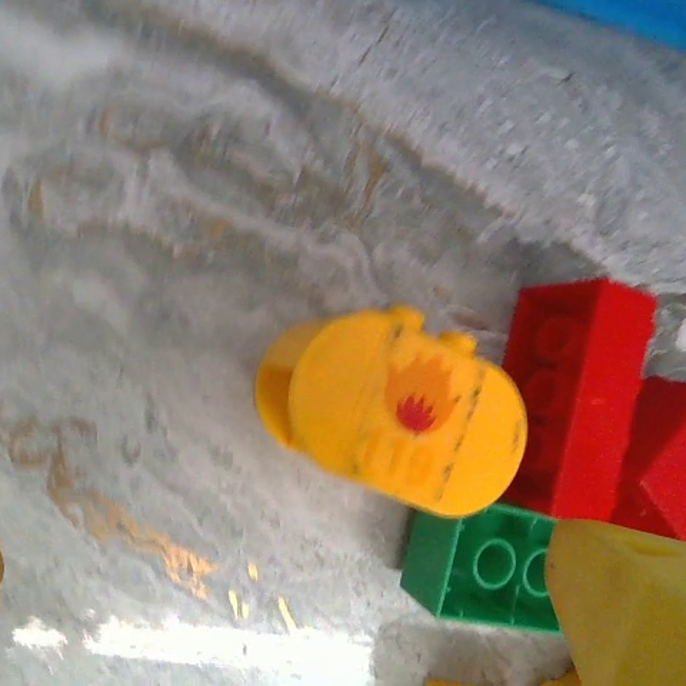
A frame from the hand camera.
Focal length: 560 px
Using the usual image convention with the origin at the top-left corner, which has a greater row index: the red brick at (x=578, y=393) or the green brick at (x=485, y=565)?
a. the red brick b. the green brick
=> b.
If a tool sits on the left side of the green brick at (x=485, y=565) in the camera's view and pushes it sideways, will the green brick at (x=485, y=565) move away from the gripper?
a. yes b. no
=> a.
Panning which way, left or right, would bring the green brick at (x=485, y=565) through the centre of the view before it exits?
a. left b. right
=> b.
